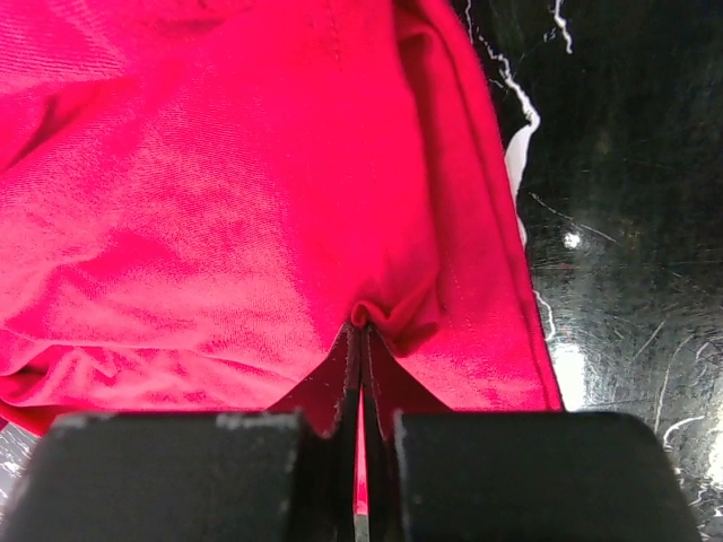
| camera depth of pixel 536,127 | 0.098 meters |
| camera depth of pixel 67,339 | 0.207 meters |
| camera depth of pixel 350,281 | 0.136 meters |
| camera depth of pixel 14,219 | 0.159 meters |
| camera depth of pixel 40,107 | 0.133 meters |
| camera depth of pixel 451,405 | 0.156 meters |
